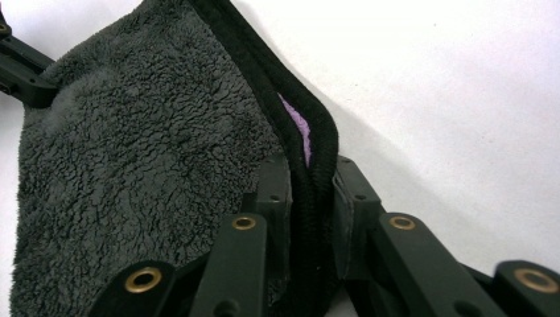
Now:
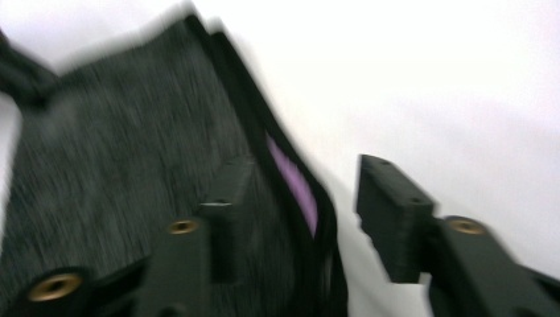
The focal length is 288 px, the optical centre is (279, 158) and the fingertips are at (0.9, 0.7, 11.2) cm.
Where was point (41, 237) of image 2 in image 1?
[58, 229]
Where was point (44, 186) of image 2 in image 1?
[55, 180]
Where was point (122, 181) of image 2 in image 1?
[132, 164]
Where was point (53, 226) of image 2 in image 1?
[68, 217]
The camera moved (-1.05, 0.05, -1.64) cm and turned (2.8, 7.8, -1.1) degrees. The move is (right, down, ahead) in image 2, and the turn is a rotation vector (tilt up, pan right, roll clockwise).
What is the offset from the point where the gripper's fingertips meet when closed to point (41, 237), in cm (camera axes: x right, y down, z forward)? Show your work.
Match in image 1: (58, 229)
Lens distortion: small
Without the rotation = (58, 229) rotated by (-2.8, -7.8, 1.1) degrees = (-18, 249)
Parallax in x = -18 − 41 = -59 px
Pixels from centre = -18 − 279 = -297 px
Depth = (focal length × move right − pixels from centre × move ahead) / parallax = (288 × (-1.05) − (-297) × (-1.64)) / (-59) = (-302.4 − 487.08) / (-59) = -789.48 / (-59) = 13.4 cm
Right of the camera = (x − centre x) × depth / focal length = (41 − 279) × 13.4 / 288 = -11.1 cm
Down from the camera = (y − centre y) × depth / focal length = (237 − 158) × 13.4 / 288 = 3.7 cm
Offset = (right, down, depth) − fingertips = (-11.1, 3.7, 13.4) − (0.9, 0.7, 11.2) = (-12.0, 3.0, 2.2) cm
Would the fingertips close on that exact spot? no
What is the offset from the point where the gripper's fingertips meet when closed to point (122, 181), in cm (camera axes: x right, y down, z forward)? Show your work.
Match in image 1: (132, 164)
Lens distortion: small
Without the rotation = (132, 164) rotated by (-2.8, -7.8, 1.1) degrees = (78, 176)
Parallax in x = 78 − 122 = -44 px
Pixels from centre = 78 − 279 = -201 px
Depth = (focal length × move right − pixels from centre × move ahead) / parallax = (288 × (-1.05) − (-201) × (-1.64)) / (-44) = (-302.4 − 329.64) / (-44) = -632.04 / (-44) = 14.4 cm
Right of the camera = (x − centre x) × depth / focal length = (122 − 279) × 14.4 / 288 = -7.9 cm
Down from the camera = (y − centre y) × depth / focal length = (181 − 158) × 14.4 / 288 = 1.1 cm
Offset = (right, down, depth) − fingertips = (-7.9, 1.1, 14.4) − (0.9, 0.7, 11.2) = (-8.8, 0.4, 3.2) cm
Would the fingertips close on that exact spot? no
